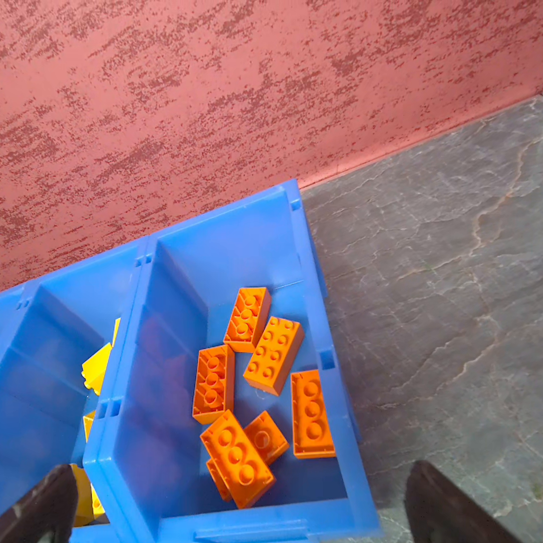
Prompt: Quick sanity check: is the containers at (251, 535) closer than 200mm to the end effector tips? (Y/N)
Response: Y

